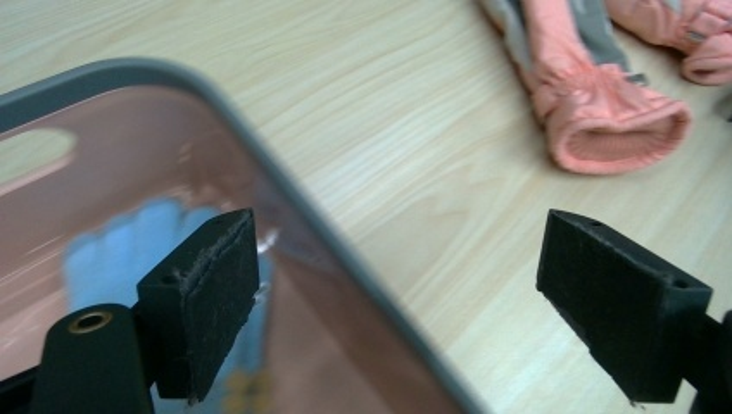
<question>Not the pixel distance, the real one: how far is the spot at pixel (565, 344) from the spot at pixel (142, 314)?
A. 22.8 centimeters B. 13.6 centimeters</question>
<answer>A</answer>
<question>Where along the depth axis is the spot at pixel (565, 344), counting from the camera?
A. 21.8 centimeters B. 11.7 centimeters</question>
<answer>A</answer>
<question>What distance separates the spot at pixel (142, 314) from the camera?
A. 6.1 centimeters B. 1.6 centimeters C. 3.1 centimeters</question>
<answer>A</answer>
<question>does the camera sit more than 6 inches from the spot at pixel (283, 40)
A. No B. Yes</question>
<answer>B</answer>
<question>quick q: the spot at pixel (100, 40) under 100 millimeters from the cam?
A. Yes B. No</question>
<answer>B</answer>
